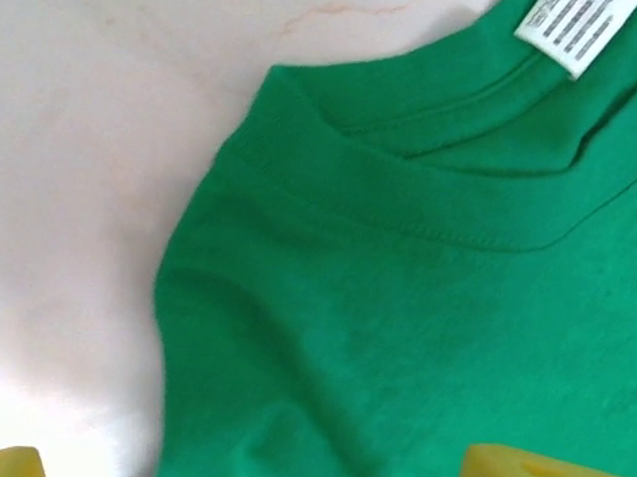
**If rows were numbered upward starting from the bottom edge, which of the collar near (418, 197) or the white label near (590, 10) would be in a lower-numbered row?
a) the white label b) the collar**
b) the collar

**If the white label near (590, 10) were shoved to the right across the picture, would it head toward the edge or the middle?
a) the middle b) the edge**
b) the edge

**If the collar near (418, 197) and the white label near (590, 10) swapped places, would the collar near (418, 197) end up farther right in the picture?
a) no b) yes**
b) yes

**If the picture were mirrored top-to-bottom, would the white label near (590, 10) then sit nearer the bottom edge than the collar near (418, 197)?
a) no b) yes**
b) yes

